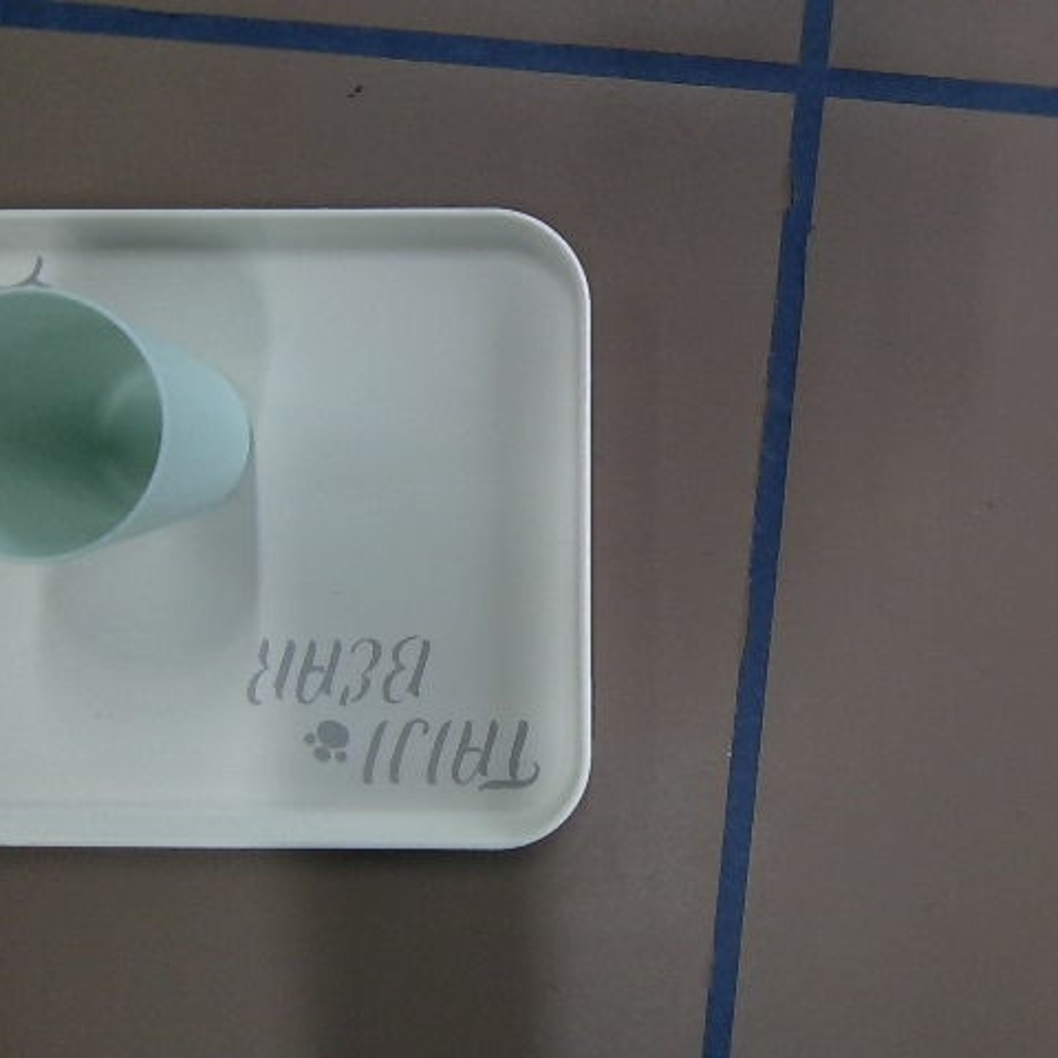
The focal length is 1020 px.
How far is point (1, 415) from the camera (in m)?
0.317
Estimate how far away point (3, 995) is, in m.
0.375
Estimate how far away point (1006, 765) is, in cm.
37.2
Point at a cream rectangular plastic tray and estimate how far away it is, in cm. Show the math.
Position in the image: (342, 660)
Opposite edges: (274, 212), (274, 845)
Apparent size = 845 - 212 = 633 px
Actual size: about 22.6 cm
Depth = focal length * actual size / apparent size = 1020 * 22.6 / 633 = 36.4 cm
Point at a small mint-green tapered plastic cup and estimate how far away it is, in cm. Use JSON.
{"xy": [102, 435], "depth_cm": 36.1}
